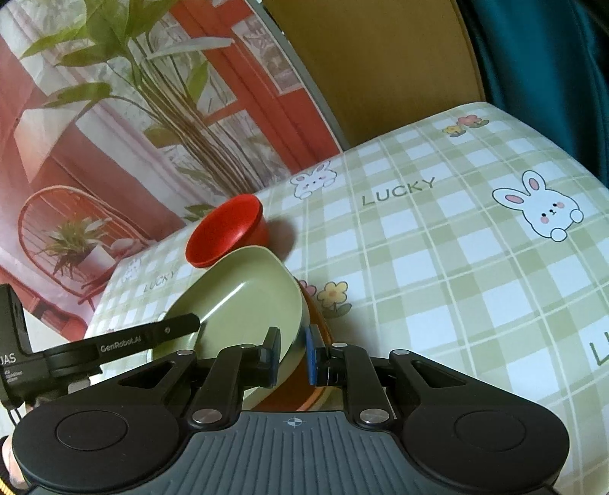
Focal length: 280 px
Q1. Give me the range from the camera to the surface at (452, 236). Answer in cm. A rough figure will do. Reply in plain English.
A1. The depth of the surface at (452, 236) is 23 cm.

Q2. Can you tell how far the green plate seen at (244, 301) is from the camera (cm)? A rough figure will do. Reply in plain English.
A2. From the viewpoint of this photo, the green plate seen at (244, 301) is 21 cm away.

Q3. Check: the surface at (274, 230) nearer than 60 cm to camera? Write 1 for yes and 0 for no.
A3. 1

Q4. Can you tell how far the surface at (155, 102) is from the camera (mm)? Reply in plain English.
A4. The surface at (155, 102) is at a depth of 394 mm.

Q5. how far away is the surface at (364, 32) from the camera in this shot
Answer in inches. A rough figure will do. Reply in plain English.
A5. In camera coordinates, the surface at (364, 32) has a depth of 13 in.

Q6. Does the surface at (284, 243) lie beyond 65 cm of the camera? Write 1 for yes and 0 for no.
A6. 0

